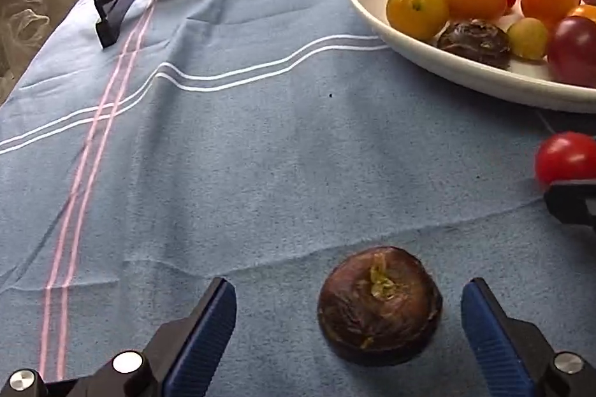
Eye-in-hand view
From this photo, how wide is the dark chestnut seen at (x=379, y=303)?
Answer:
roughly 40 mm
